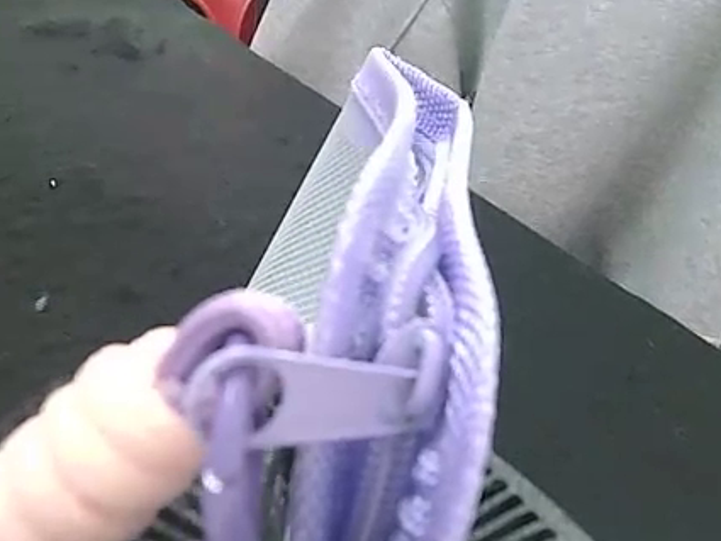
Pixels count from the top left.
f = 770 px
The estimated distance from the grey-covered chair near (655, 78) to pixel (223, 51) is 35.4 centimeters.
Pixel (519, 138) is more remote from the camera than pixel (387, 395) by 58.0 centimeters.
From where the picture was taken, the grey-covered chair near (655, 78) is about 59.8 centimeters away.
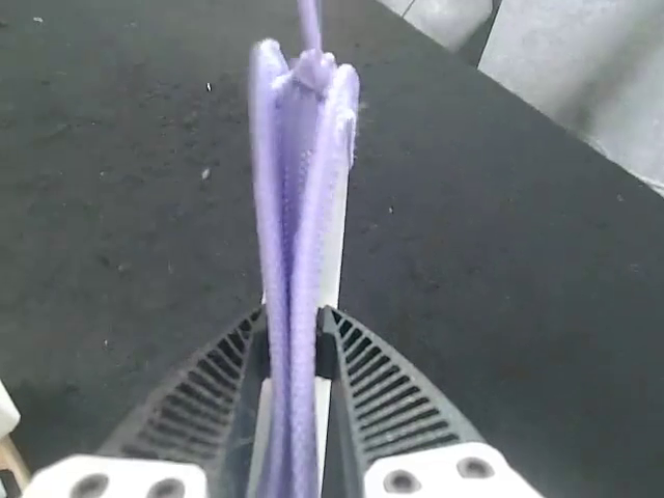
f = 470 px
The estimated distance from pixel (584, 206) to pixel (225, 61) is 32.5 centimeters.
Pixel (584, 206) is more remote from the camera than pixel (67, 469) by 29.9 centimeters.
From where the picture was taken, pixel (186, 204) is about 32.7 centimeters away.
